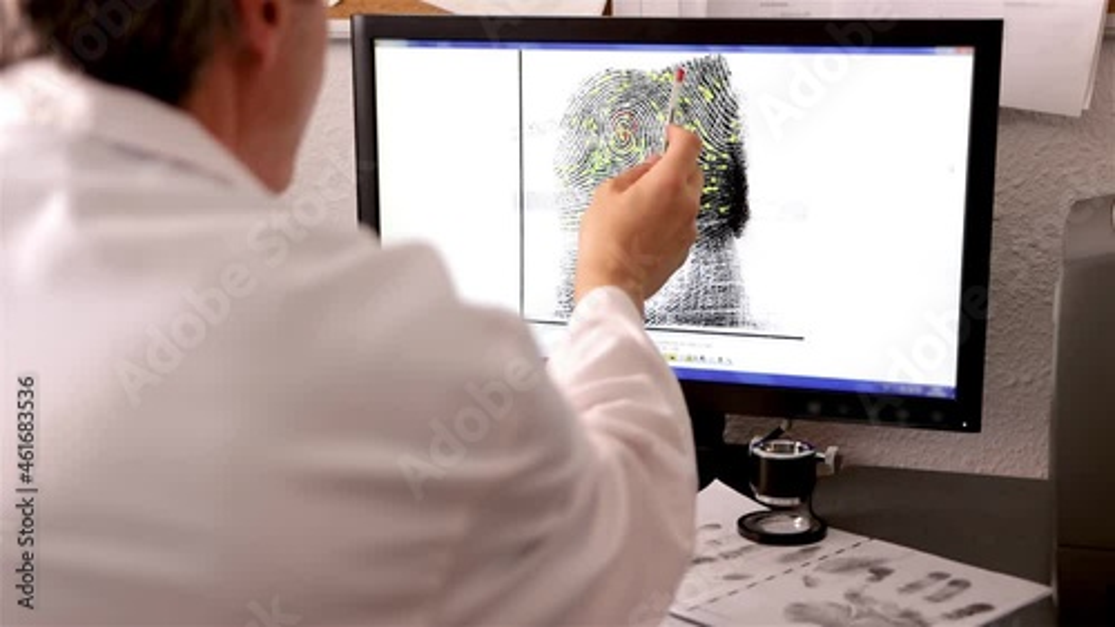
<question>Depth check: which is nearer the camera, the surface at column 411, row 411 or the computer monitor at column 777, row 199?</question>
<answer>The surface at column 411, row 411.</answer>
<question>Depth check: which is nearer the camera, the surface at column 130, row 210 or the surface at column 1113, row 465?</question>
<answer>The surface at column 130, row 210.</answer>
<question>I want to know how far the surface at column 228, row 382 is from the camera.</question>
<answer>1143 mm.</answer>
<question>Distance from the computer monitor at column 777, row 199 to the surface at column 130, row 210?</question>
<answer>696 mm.</answer>
